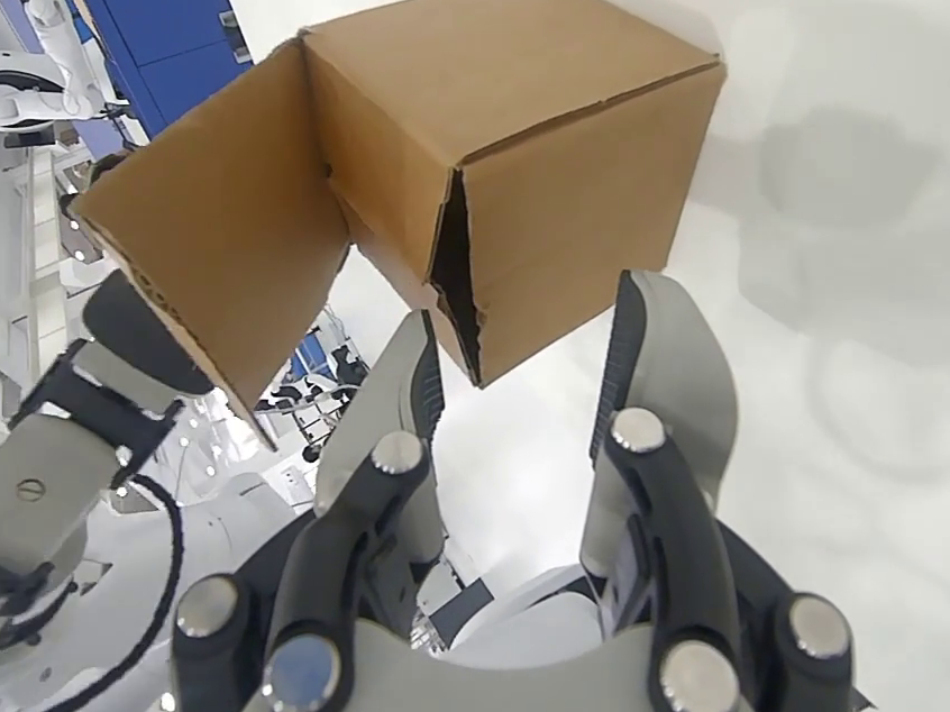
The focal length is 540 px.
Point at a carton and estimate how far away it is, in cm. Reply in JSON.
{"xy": [502, 139], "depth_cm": 10.5}
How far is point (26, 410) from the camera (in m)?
0.196
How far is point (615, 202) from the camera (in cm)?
13.4
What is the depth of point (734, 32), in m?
0.130
